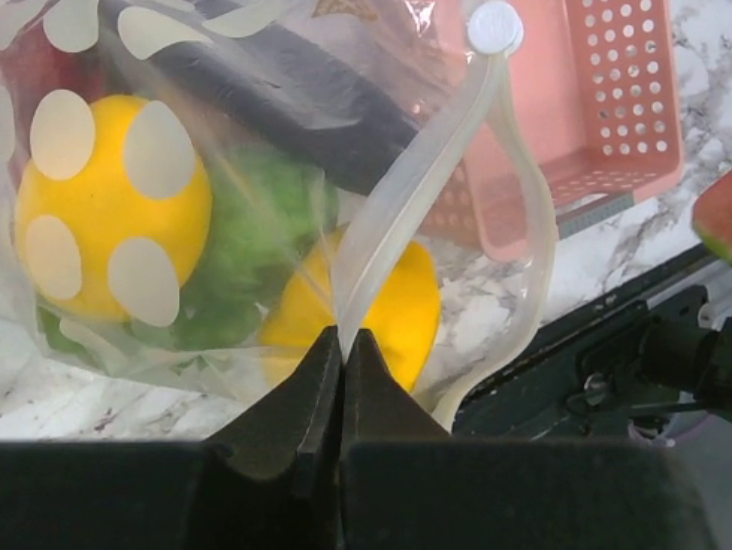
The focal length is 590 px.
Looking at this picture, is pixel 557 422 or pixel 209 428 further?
pixel 557 422

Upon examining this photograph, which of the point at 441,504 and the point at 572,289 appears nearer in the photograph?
the point at 441,504

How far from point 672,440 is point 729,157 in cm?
31.1

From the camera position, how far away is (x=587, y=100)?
48.4cm

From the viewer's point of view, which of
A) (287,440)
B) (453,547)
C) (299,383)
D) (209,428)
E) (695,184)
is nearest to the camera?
(453,547)

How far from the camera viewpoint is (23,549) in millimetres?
30

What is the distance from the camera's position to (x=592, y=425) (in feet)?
1.798

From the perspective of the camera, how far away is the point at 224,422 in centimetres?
36.9

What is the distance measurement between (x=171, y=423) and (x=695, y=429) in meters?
0.568

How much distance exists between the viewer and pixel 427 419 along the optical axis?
8.7 centimetres

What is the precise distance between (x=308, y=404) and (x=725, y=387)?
48.6 centimetres

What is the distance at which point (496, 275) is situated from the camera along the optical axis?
0.470m

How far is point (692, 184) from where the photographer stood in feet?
1.941

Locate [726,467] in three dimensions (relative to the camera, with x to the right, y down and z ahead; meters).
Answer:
(0.429, 0.228, 0.685)

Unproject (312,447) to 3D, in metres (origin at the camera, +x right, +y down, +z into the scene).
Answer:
(-0.007, 0.022, 0.075)

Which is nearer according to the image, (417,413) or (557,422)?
(417,413)

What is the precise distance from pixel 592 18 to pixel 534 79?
0.222 feet

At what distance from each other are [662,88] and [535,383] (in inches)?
10.14

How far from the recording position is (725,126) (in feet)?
2.002

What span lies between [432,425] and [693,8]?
635 mm

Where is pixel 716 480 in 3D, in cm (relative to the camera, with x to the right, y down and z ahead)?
(41.1, 24.1, 67.7)

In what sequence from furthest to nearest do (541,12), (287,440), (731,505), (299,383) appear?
(731,505) → (541,12) → (299,383) → (287,440)

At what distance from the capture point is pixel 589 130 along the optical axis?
0.493 meters
